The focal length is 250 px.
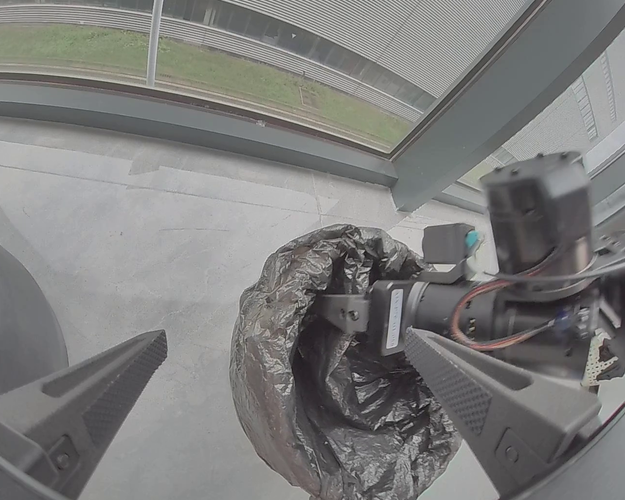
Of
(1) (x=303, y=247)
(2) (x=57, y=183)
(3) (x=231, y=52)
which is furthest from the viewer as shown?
(3) (x=231, y=52)

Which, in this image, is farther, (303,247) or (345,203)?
(345,203)

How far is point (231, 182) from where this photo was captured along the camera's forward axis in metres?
0.450

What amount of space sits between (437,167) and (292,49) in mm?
425

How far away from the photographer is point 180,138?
412mm

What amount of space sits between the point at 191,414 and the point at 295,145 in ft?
1.693

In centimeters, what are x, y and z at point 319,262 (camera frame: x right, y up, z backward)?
(0.5, -0.9, -18.5)

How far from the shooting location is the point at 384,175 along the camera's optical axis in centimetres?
64.8

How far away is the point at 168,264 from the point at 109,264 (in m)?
0.088

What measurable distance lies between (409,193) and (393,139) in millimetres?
154

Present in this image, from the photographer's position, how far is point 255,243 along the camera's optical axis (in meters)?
0.432

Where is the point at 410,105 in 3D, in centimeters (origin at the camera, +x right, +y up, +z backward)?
(24.5, 33.8, -53.3)

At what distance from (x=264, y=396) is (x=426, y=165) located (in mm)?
623

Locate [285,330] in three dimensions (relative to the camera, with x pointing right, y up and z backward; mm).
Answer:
(-16, -51, -158)

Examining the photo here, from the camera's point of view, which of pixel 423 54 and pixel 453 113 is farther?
pixel 453 113

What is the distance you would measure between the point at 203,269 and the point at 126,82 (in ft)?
1.304

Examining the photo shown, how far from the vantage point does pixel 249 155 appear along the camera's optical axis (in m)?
0.492

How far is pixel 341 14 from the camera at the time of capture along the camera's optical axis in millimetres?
321

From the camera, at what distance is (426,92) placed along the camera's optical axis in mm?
504

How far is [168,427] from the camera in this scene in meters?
0.269

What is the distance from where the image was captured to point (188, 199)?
39.4 centimetres

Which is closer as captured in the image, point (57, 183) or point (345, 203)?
point (57, 183)

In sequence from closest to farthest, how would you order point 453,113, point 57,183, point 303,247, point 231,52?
point 303,247, point 57,183, point 231,52, point 453,113
